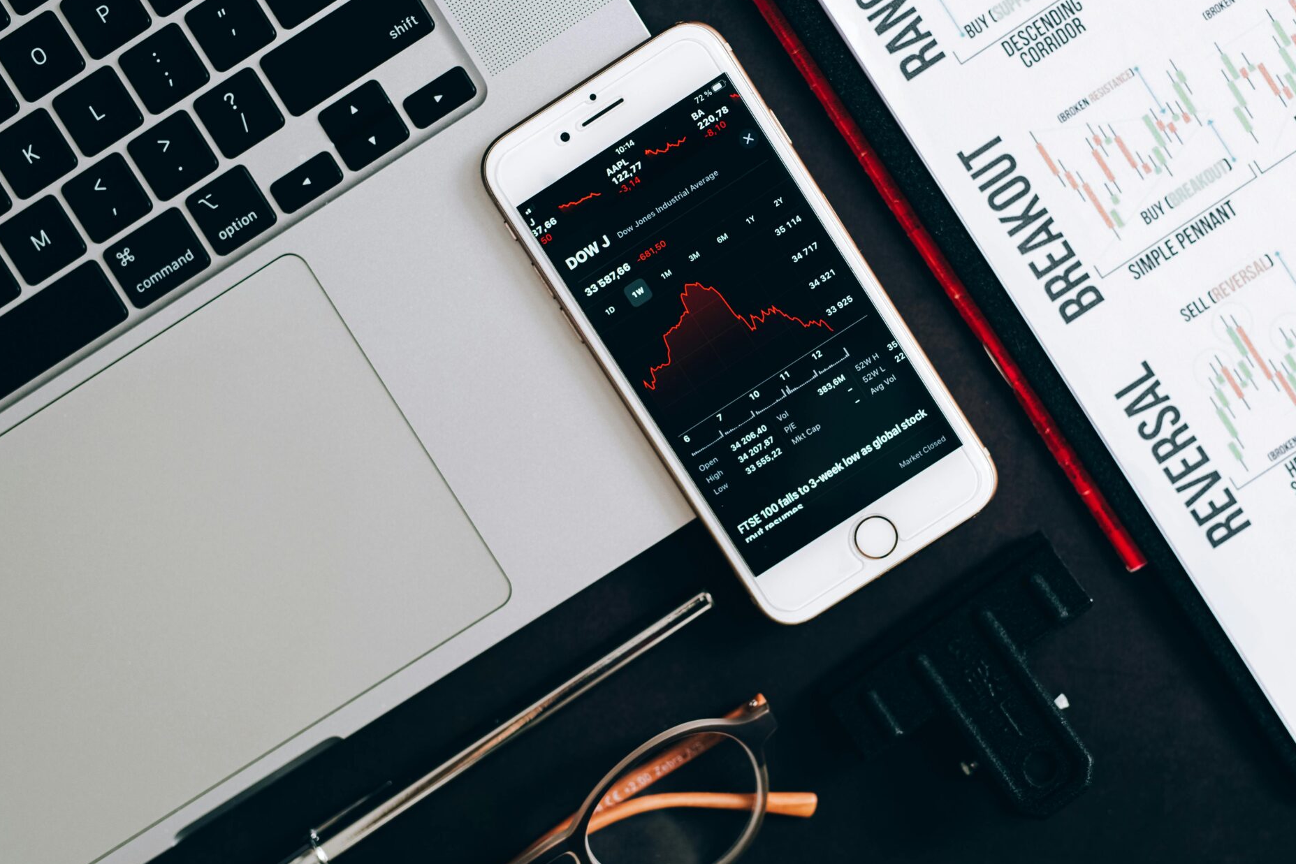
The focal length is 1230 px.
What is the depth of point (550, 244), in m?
0.28
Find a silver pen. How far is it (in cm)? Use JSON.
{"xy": [443, 774], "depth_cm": 29.0}
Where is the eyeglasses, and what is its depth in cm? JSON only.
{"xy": [604, 839], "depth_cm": 30.1}
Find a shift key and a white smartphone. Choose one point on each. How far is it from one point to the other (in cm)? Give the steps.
Shift key: at (348, 42), depth: about 25.8 cm
White smartphone: at (736, 323), depth: about 28.0 cm
Gap in the image plane: about 9.9 cm
Depth gap = 28.0 - 25.8 = 2.2 cm
Total distance = sqrt(gap in the image plane^2 + depth gap^2) = sqrt(9.9^2 + 2.2^2) = 10.1 cm
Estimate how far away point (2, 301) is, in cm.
26.2
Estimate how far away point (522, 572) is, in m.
0.27
